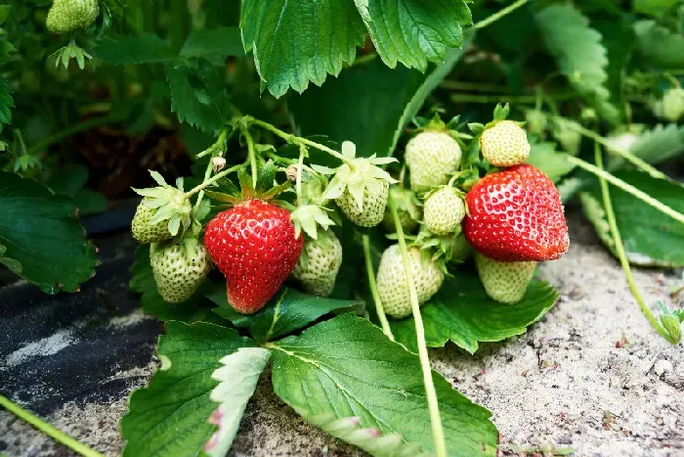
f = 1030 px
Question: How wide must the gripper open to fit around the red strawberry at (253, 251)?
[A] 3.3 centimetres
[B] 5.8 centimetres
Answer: [A] 3.3 centimetres

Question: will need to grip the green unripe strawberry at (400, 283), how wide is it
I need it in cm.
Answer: 2.4 centimetres

